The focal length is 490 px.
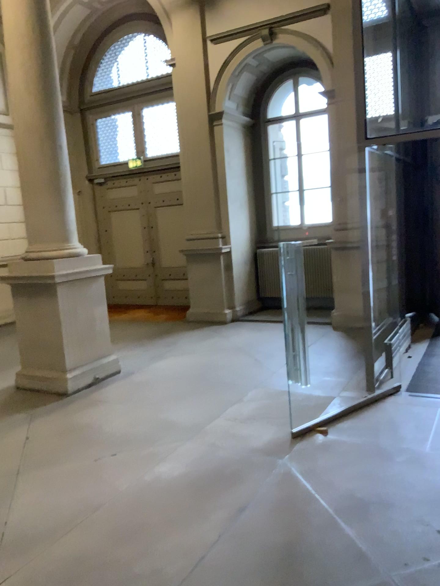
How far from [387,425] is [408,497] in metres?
1.02

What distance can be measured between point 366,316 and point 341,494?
2028 millimetres

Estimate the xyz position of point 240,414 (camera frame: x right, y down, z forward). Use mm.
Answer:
(176, 1098, 4383)

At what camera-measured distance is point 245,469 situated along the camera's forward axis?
135 inches

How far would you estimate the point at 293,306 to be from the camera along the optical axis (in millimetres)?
3770

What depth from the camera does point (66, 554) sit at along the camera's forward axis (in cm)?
265

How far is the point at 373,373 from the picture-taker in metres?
4.64

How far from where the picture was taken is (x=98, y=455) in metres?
3.78

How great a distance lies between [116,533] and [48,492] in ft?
2.47

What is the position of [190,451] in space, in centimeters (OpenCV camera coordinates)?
(-23, 122, 376)

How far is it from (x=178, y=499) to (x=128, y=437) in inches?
43.1

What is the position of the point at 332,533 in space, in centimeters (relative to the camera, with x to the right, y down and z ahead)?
(60, 131, 266)

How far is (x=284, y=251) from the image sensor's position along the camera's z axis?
3771mm

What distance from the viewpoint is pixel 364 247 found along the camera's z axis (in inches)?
180

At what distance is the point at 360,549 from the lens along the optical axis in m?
2.51

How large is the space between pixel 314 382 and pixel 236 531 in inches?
93.3

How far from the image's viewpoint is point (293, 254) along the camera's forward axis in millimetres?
3789
